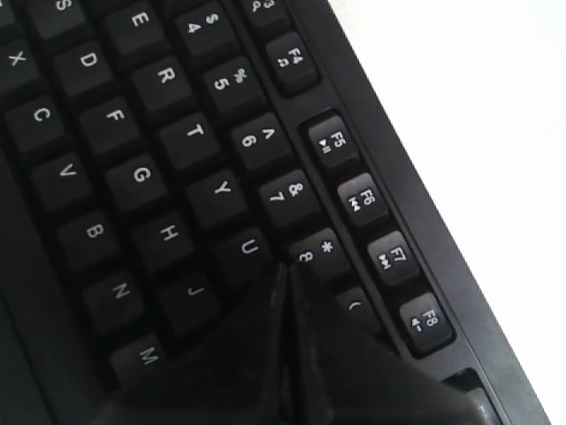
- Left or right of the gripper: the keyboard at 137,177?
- left
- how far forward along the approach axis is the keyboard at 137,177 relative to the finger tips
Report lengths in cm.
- about 2cm
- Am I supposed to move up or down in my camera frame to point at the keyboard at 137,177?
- up
